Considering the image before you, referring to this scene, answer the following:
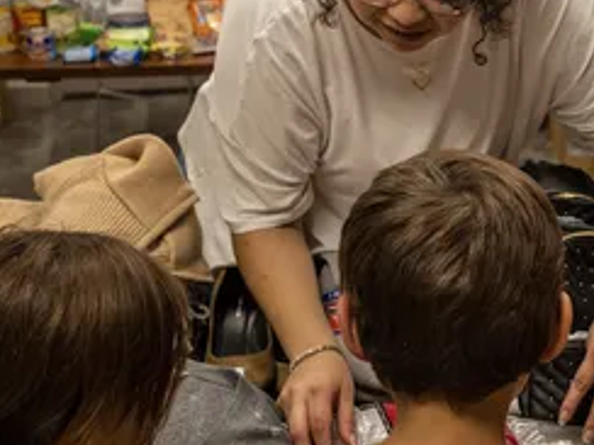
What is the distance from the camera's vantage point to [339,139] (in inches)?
66.3

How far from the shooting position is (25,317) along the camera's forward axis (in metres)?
1.02

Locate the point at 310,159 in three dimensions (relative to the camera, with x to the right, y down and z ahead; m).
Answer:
(0.02, -0.09, 1.69)

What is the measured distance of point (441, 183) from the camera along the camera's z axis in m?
1.05

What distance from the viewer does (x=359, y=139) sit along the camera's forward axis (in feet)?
5.50

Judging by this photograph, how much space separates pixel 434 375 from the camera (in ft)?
3.29

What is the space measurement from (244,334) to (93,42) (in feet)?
6.31

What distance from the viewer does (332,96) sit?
5.42ft

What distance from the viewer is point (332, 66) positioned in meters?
1.64

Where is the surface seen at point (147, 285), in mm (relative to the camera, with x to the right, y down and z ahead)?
(-126, 55, 1077)

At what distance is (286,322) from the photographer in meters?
1.60

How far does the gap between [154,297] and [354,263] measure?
6.9 inches

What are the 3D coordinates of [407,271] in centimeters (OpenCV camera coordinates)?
(9, 4, 101)

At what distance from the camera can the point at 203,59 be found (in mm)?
3353
